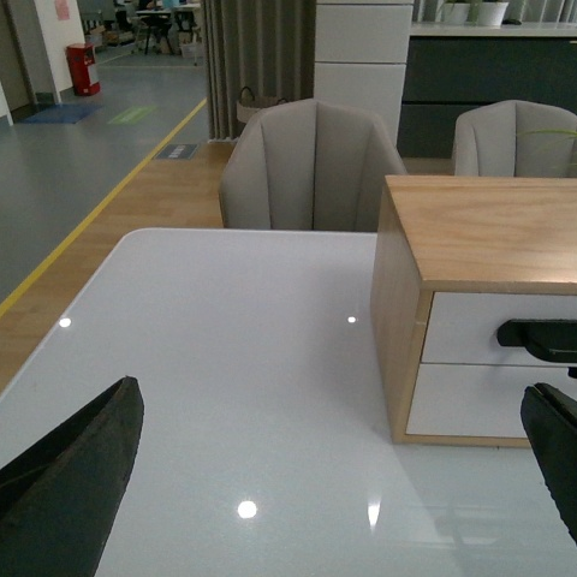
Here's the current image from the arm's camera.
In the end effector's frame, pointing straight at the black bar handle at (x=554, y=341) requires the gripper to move down.
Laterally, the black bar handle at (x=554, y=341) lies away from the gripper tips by 22 centimeters to the right.
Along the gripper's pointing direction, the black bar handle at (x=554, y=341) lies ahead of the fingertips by 25 centimeters.
